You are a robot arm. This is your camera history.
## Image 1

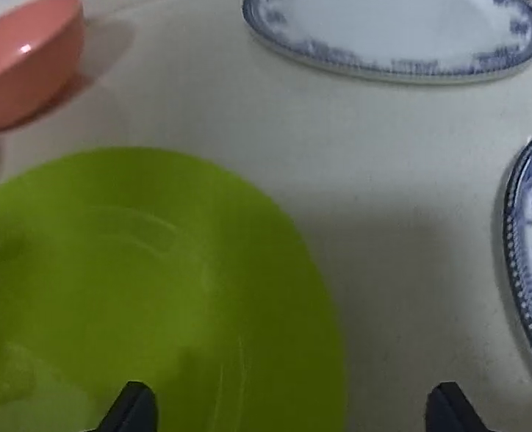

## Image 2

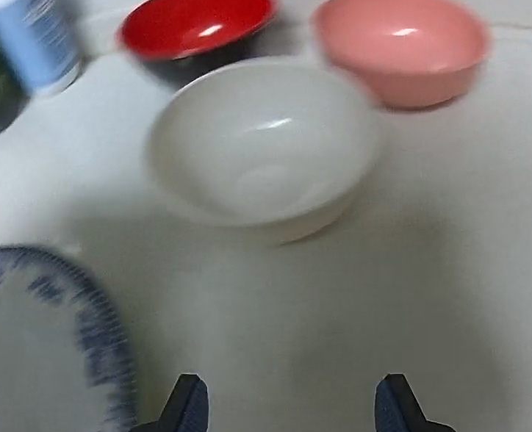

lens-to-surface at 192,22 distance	13.8 inches
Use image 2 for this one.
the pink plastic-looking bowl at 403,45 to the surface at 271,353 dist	10.0 inches
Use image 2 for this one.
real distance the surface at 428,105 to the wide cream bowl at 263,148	4.6 inches
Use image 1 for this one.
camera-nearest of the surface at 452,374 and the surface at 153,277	The surface at 452,374
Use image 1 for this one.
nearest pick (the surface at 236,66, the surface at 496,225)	The surface at 496,225
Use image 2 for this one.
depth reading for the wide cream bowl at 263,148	11.6 inches
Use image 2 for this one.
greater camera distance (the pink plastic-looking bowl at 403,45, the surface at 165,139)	The pink plastic-looking bowl at 403,45
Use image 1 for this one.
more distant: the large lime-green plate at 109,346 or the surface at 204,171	The surface at 204,171
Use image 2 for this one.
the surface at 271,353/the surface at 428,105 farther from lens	The surface at 428,105
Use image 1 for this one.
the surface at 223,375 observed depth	5.5 inches
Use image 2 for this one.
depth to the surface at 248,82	10.8 inches
